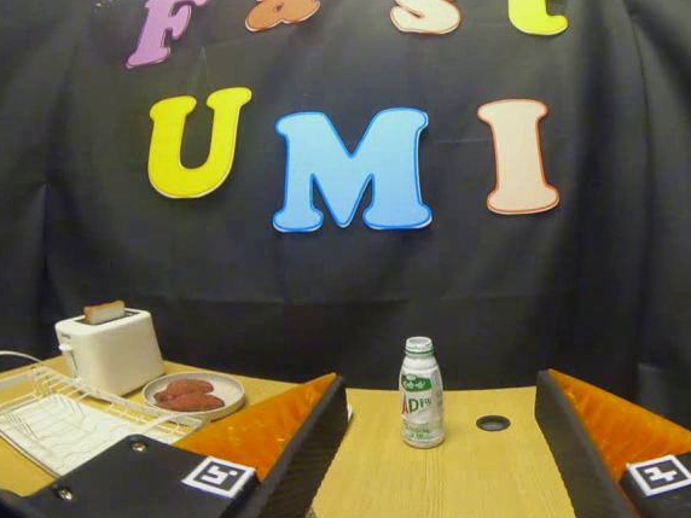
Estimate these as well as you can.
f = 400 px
Query: Work out how far the bottle @ (421, 390) is from the camera's viewpoint.
Result: 47.7 centimeters
Query: Where along the depth axis is pixel (488, 458), counting from the camera?
Result: 44.7 centimeters
Query: i need the depth for pixel (346, 504)
Result: 37.8 centimeters
Query: Determine whether pixel (462, 322) is positioned at a distance of less than 35 centimeters from the camera. Return a boolean.
Result: False
Query: please estimate depth for pixel (305, 347)
Result: 85.6 centimeters
Query: please estimate depth for pixel (289, 100)
Result: 82.8 centimeters
Query: Determine the distance from the bottle @ (421, 390) to pixel (305, 347).
Result: 42.2 centimeters
